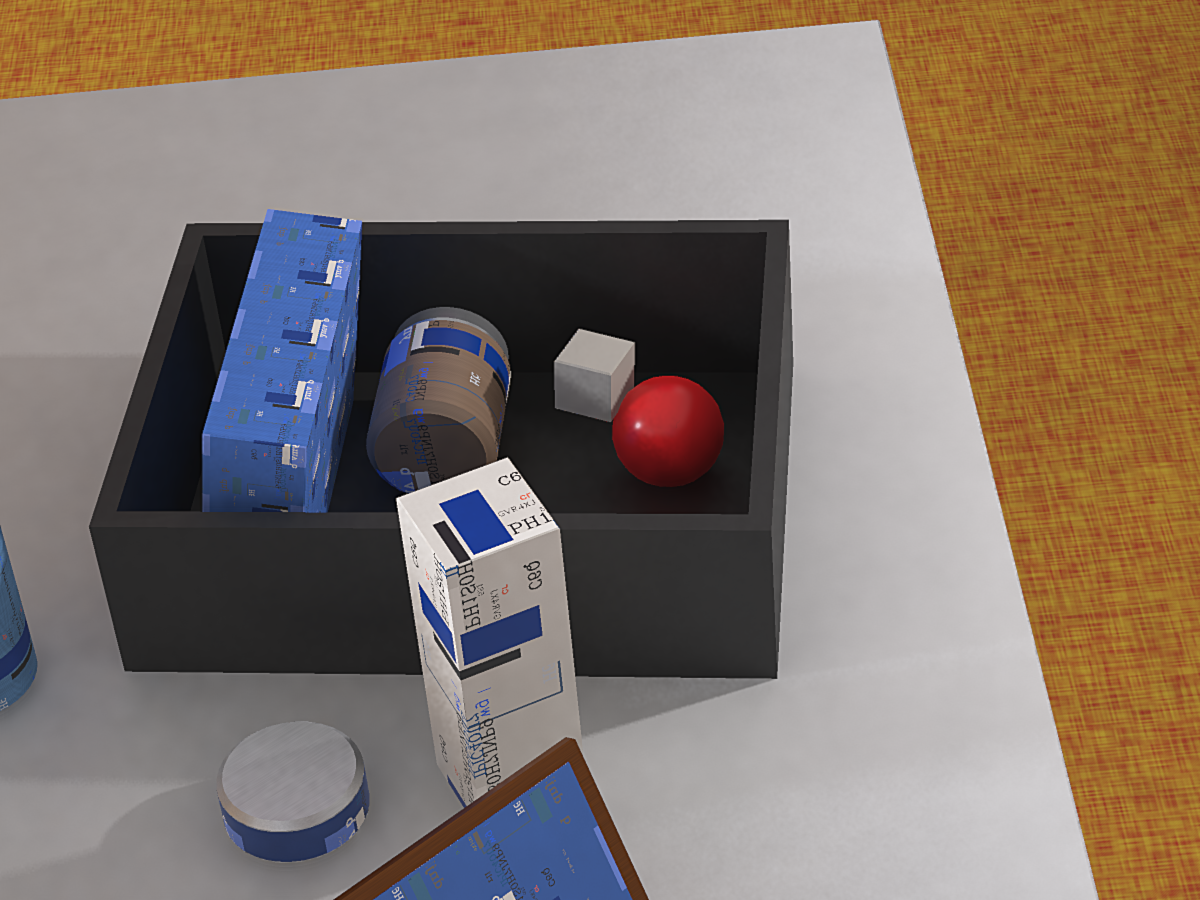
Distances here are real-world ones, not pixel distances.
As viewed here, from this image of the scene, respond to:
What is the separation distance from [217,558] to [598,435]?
0.312 metres

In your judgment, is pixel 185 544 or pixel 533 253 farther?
pixel 533 253

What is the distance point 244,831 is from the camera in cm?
162.1

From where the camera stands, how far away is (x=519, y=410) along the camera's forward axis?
6.300ft

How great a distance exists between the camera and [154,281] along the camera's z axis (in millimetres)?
2063

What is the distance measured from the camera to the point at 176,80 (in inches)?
152.80

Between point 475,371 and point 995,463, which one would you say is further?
point 995,463

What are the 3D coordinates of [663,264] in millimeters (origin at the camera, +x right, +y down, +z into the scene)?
(42, -122, 1881)

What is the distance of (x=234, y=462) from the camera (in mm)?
1683

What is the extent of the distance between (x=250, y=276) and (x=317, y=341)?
7.4 centimetres

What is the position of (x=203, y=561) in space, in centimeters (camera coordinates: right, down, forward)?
(-23.4, 6.6, 169.3)

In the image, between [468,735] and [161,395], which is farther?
[161,395]

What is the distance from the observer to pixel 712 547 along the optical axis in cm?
165.2

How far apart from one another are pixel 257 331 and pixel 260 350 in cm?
1.8

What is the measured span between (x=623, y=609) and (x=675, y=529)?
2.84 inches

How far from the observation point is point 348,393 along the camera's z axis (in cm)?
189.6

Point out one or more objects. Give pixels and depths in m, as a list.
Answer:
- block [594, 375]: 1.804 m
- box [489, 624]: 1.537 m

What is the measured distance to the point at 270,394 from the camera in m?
1.703
